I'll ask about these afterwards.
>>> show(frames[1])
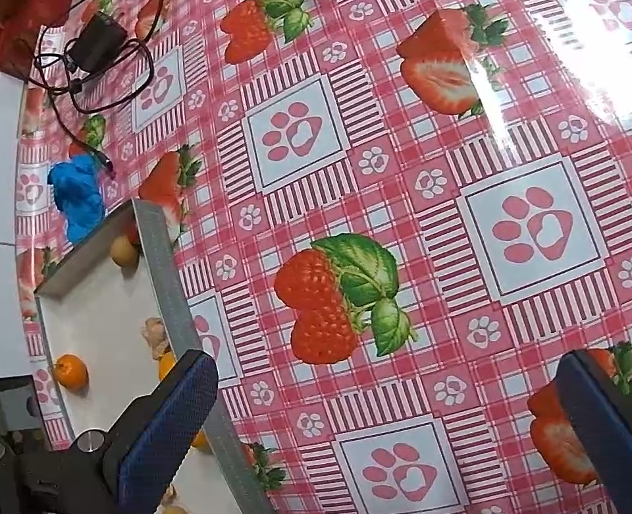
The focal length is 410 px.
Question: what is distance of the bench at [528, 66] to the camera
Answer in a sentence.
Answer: The camera depth at the bench at [528, 66] is 210 mm.

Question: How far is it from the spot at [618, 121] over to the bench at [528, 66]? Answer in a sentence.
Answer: The bench at [528, 66] lies at a distance from the spot at [618, 121] of about 68 mm.

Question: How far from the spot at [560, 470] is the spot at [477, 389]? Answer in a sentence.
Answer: distance from the spot at [477, 389] to the spot at [560, 470] is roughly 76 mm

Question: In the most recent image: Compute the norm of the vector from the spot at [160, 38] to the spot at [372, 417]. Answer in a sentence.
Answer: Measured in 3D, the distance from the spot at [160, 38] to the spot at [372, 417] is 406 mm.

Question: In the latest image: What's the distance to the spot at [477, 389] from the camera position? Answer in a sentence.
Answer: The camera depth at the spot at [477, 389] is 212 mm.

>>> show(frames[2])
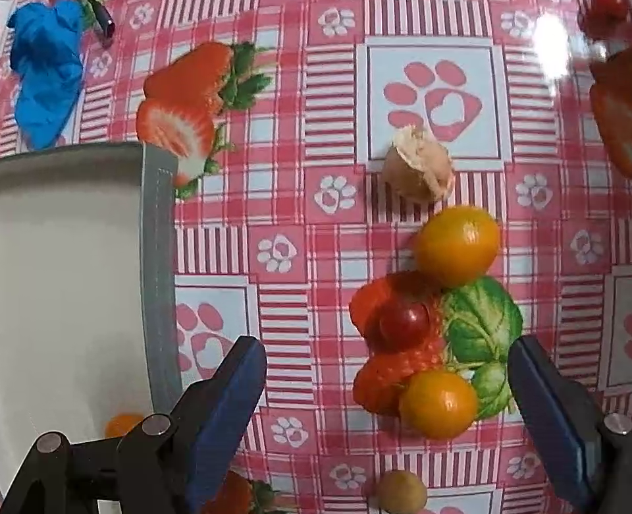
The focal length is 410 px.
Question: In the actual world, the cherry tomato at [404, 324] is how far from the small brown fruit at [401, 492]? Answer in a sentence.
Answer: The direct distance between the cherry tomato at [404, 324] and the small brown fruit at [401, 492] works out to 89 mm.

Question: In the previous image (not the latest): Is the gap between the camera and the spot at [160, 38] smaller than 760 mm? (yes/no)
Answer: Yes.

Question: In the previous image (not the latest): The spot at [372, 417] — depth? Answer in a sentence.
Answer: The camera depth at the spot at [372, 417] is 239 mm.

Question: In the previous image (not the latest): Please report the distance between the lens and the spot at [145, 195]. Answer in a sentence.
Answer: The z-distance from the camera to the spot at [145, 195] is 341 mm.

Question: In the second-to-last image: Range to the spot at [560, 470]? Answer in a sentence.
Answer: The camera is separated from the spot at [560, 470] by 184 mm.

